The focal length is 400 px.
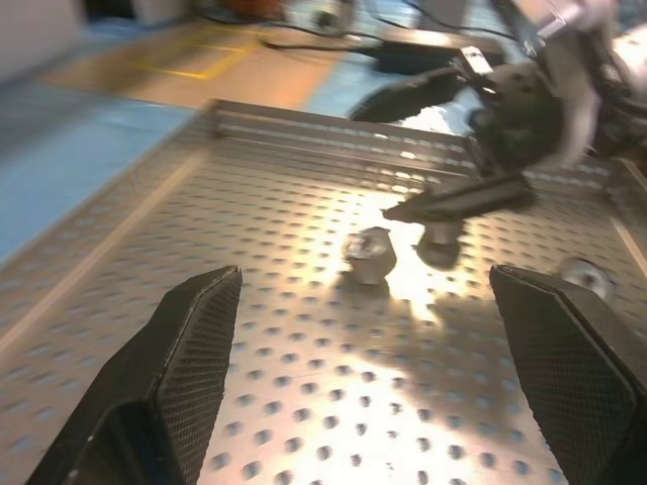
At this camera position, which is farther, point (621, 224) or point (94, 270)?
point (621, 224)

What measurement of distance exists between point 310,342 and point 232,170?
0.626ft

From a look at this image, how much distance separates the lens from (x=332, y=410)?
192mm

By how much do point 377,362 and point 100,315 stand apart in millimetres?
155

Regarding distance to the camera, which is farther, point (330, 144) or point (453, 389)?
point (330, 144)

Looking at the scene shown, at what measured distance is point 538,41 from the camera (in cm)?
19.6

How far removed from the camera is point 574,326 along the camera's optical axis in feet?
0.23

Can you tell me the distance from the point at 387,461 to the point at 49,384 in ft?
0.53

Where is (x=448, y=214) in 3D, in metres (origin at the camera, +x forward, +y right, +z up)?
(0.234, 0.073, 0.018)

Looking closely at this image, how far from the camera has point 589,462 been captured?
0.06m

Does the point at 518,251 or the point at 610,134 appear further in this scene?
the point at 518,251

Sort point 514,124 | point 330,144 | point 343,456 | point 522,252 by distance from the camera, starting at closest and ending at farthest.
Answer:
point 343,456 < point 514,124 < point 522,252 < point 330,144

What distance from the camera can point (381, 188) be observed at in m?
0.34

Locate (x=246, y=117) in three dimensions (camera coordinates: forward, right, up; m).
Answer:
(0.402, -0.079, 0.130)

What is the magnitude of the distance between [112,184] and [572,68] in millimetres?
290

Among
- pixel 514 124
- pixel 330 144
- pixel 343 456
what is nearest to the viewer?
pixel 343 456

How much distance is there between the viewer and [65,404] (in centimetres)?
18.1

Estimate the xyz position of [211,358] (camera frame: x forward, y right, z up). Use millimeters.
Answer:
(80, -23, -23)

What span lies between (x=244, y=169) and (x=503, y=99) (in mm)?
215

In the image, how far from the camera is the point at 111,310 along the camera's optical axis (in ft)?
0.73

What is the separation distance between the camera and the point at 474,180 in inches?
9.48

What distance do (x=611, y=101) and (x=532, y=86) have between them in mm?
38

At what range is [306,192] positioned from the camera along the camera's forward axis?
1.092ft
